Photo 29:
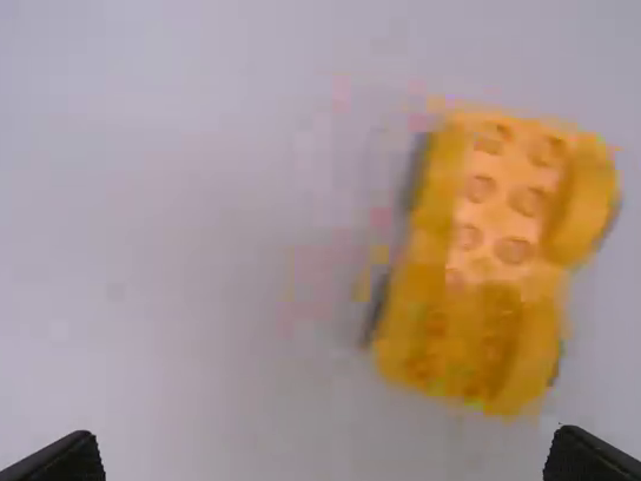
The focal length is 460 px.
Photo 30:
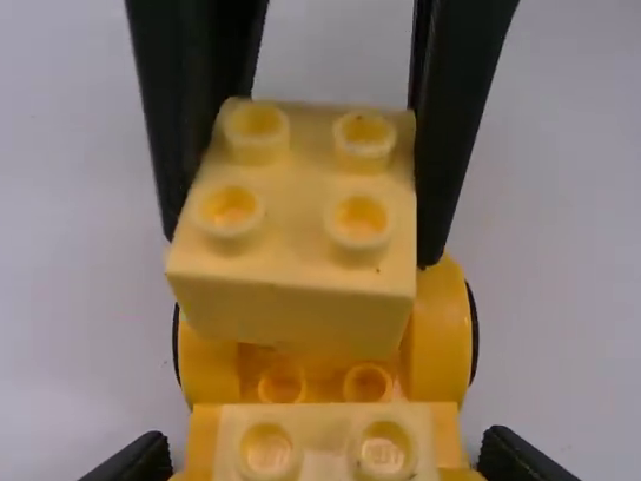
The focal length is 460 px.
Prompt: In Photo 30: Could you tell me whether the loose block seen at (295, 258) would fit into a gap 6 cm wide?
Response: yes

